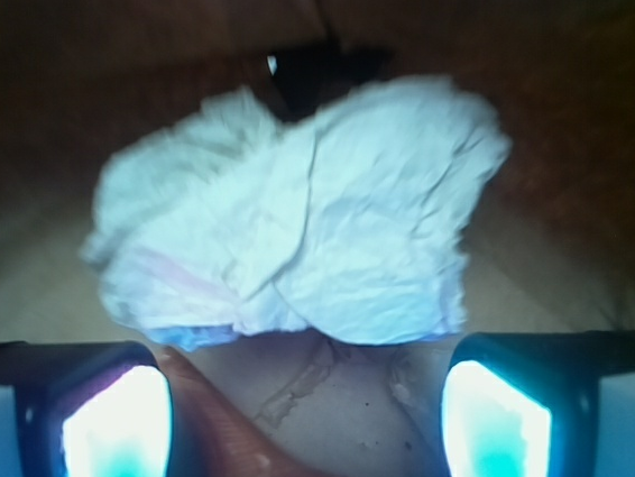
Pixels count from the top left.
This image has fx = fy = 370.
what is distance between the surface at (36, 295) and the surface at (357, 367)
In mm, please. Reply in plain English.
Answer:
Estimated: 94 mm.
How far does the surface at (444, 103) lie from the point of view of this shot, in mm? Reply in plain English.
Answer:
Roughly 63 mm from the viewpoint.
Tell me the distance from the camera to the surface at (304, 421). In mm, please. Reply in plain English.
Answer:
I'd say 93 mm.
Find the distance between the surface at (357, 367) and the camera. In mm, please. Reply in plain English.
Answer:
That's 98 mm.
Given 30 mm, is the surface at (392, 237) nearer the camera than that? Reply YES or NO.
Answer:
NO
